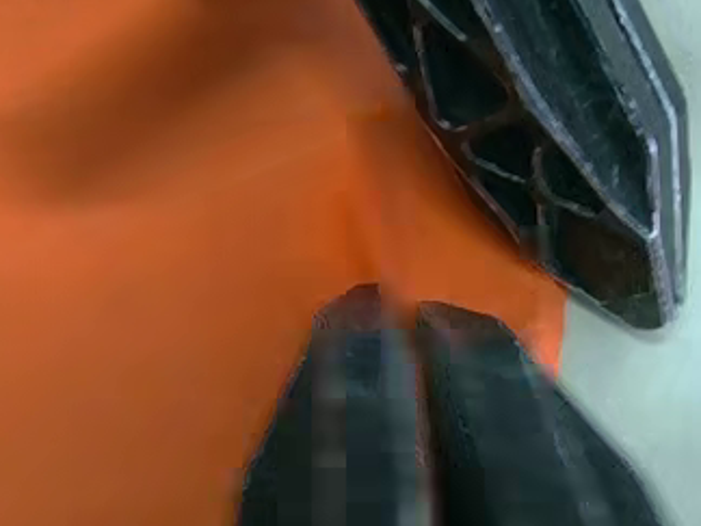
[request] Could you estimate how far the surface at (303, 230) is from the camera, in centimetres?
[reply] Depth: 11.0 centimetres.
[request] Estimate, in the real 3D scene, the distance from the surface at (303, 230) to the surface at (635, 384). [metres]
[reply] About 0.048 metres, straight-line.
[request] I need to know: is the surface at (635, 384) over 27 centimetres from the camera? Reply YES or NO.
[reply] NO
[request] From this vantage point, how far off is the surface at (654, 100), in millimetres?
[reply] Approximately 99 millimetres.
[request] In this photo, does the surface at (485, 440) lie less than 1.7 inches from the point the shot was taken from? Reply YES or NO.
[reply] NO
